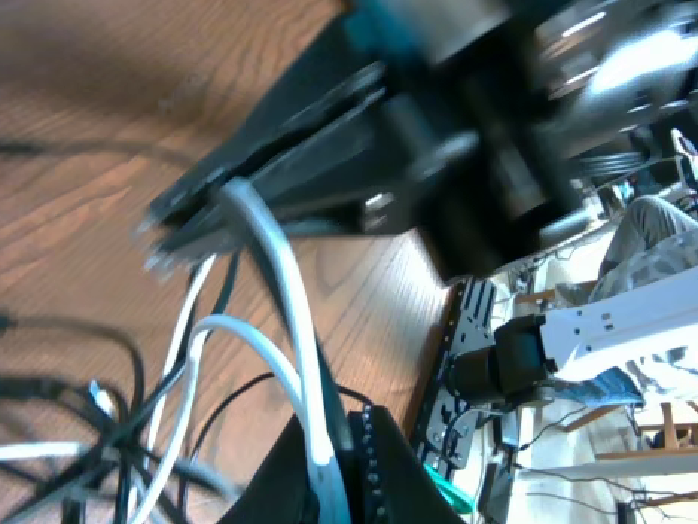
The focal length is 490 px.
Is the gap between the camera and the spot at pixel [60, 39] smaller than 900 mm?
1. Yes
2. No
1
Which is the closer of the two, the spot at pixel [454, 296] or the spot at pixel [441, 206]?
1. the spot at pixel [441, 206]
2. the spot at pixel [454, 296]
1
Can you see whether the spot at pixel [70, 344] or the spot at pixel [247, 356] is farther from the camera?
1. the spot at pixel [247, 356]
2. the spot at pixel [70, 344]
1
Would you say the spot at pixel [106, 282] sits under 900 mm away from the camera?
1. No
2. Yes
2
How far away does the spot at pixel [3, 70] sit from the point where this was shot?
1. 407 mm
2. 207 mm
3. 53 mm
4. 105 mm
1
Measure the spot at pixel [60, 39] to the spot at pixel [441, 206], straight line.
1. 474 mm
2. 220 mm
1
In three-dimensional space, how far apart are the spot at pixel [454, 296] and the spot at pixel [106, 282]?
1. 467 mm
2. 1007 mm
1
